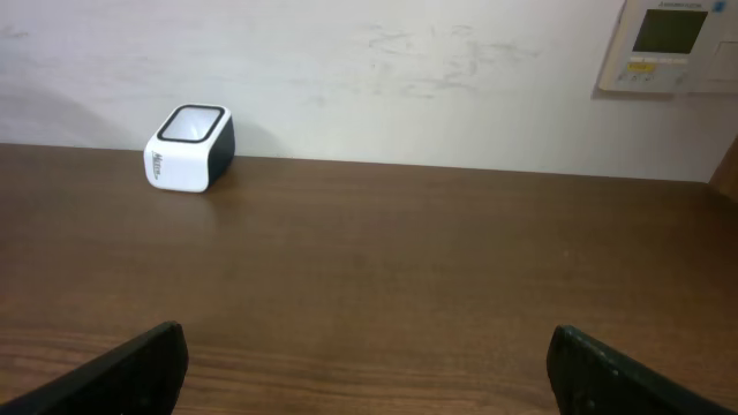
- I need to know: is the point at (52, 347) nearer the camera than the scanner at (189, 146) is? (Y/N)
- Y
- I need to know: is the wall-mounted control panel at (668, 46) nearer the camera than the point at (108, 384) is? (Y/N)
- N
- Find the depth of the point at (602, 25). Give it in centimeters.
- 52.5 cm
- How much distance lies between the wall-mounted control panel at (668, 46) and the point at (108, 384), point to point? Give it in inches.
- 28.3 in
